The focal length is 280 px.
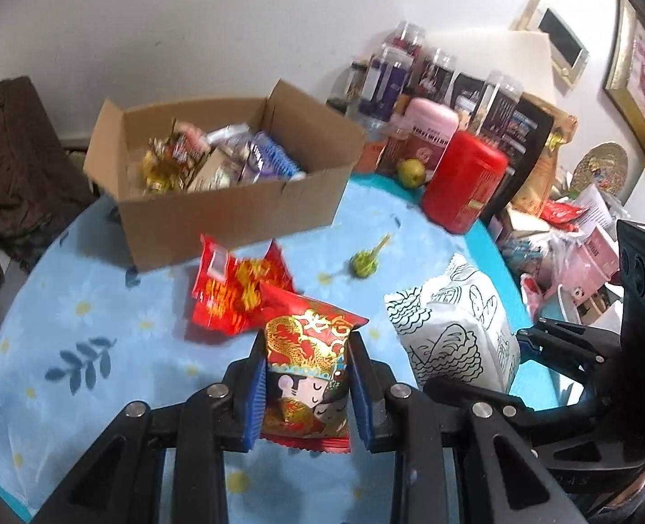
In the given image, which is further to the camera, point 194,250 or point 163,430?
point 194,250

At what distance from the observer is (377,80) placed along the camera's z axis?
1.106 feet

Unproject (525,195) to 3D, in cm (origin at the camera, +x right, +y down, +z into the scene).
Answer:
(38.8, -12.6, 40.7)

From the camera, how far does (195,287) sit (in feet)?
0.61

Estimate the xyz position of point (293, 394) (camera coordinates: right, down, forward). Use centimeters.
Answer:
(-1.1, 5.0, 9.6)

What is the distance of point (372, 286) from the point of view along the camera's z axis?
284 millimetres

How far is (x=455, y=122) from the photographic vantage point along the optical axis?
17.00 inches

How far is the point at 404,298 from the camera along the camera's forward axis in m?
0.13

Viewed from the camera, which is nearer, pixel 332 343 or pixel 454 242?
pixel 332 343

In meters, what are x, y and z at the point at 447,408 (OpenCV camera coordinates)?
(0.040, 0.045, 0.071)

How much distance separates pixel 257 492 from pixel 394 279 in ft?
0.81

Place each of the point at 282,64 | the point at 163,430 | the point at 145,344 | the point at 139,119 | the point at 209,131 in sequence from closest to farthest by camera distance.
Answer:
the point at 163,430, the point at 145,344, the point at 139,119, the point at 209,131, the point at 282,64

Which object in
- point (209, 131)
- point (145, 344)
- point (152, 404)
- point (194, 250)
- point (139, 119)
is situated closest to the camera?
point (152, 404)

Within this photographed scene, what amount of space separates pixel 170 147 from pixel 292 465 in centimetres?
32.5

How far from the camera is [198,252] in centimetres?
24.4

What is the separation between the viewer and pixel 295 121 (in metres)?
0.34

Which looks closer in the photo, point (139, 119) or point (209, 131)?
point (139, 119)

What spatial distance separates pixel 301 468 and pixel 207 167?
0.29 m

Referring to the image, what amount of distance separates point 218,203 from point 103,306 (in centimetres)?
13.7

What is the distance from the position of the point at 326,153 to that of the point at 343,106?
0.601ft

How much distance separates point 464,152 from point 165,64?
26.54 inches

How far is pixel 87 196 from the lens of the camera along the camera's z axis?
1.891 ft

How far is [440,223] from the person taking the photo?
1.353ft
